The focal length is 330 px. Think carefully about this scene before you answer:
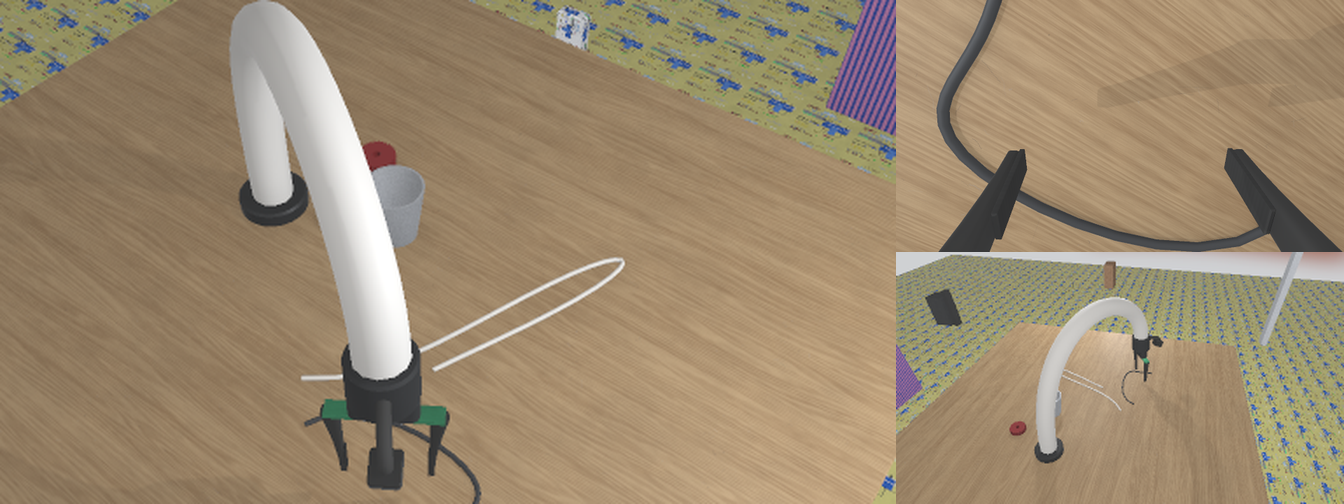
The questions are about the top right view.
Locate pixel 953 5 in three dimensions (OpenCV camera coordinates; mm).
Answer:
(-76, -55, 152)

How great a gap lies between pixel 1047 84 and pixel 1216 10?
91 mm

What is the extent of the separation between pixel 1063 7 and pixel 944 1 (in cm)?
5.3

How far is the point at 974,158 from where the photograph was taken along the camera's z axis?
180 mm

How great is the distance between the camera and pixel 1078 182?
193 mm

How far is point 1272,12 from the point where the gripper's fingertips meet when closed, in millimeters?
102

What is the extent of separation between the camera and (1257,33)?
16.6cm

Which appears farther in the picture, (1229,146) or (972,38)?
(1229,146)

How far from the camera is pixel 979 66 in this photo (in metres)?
0.164

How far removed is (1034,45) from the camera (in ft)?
0.529

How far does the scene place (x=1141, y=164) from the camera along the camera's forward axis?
0.627 ft

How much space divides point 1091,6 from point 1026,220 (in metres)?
0.129

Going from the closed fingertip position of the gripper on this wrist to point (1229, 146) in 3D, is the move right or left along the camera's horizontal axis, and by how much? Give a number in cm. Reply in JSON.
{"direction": "right", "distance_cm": 6.0}

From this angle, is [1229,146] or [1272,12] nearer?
[1272,12]

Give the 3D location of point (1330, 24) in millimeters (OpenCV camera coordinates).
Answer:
(105, -50, 166)

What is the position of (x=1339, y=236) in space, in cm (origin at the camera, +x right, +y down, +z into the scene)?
(14.7, 7.4, 22.2)

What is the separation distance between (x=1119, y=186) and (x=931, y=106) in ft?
0.358

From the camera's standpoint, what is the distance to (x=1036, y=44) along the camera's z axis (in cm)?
16.1

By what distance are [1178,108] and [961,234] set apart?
12.4 centimetres

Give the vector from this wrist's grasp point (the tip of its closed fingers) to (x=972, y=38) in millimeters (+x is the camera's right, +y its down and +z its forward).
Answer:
(-71, -54, 19)

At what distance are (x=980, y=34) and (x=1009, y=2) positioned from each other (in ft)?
0.063

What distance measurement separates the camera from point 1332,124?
7.43 inches

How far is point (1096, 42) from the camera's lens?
16.3 centimetres

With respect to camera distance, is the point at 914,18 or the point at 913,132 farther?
the point at 913,132
